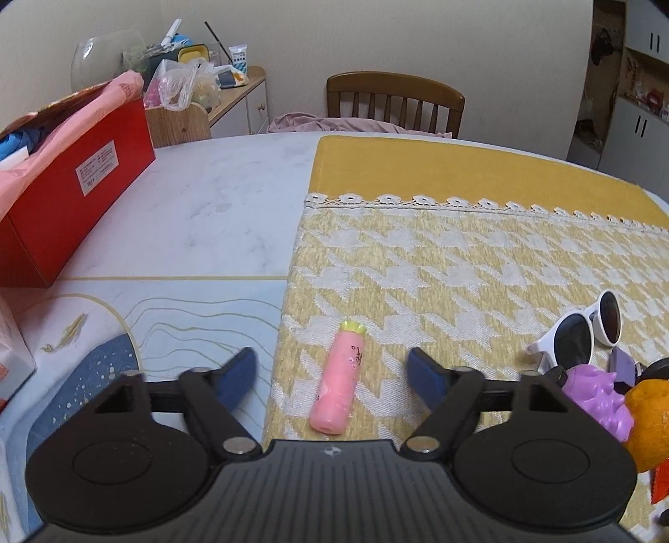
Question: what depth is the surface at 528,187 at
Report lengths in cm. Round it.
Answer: roughly 32 centimeters

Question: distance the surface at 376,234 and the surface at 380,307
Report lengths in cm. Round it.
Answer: roughly 8 centimeters

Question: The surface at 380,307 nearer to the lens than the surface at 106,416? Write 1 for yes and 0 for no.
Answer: 0

